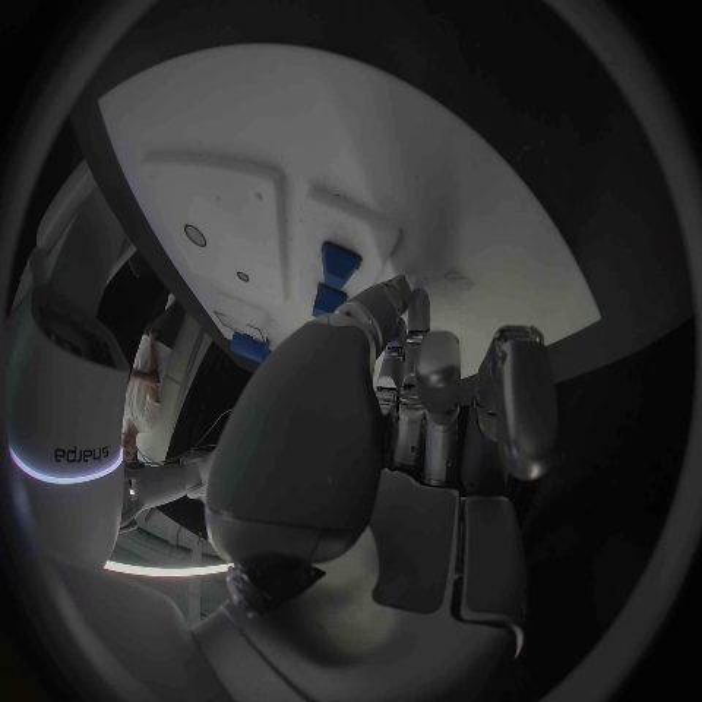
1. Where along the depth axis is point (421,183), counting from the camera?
Approx. 0.076 m.
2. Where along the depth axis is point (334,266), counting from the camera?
Approx. 0.106 m.
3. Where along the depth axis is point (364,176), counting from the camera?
Approx. 0.080 m.
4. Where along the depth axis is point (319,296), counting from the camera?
Approx. 0.141 m.
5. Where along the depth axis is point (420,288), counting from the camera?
Approx. 0.127 m.
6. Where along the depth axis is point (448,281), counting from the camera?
Approx. 0.119 m.
